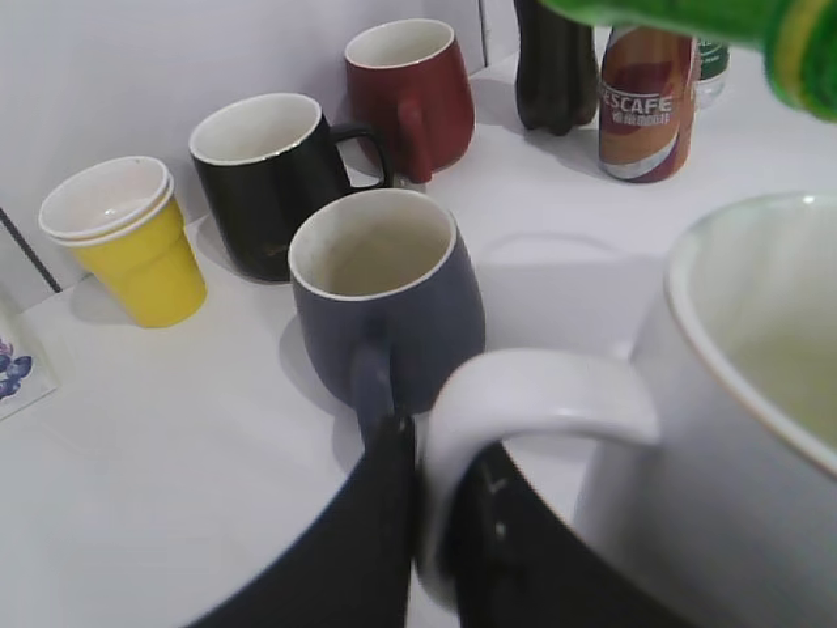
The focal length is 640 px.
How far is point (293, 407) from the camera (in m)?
0.334
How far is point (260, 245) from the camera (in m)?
0.392
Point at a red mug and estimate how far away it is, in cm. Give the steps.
Pixel: (412, 92)
Endpoints: (353, 114), (470, 89)
Apparent size = sqrt((470 - 353)^2 + (114 - 89)^2) = 120 px
Real size ≈ 8.6 cm
Distance from the camera = focal length * real size / apparent size = 640 * 8.6 / 120 = 45.9 cm
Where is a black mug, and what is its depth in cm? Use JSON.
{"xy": [263, 177], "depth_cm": 36.3}
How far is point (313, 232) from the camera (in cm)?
30.7
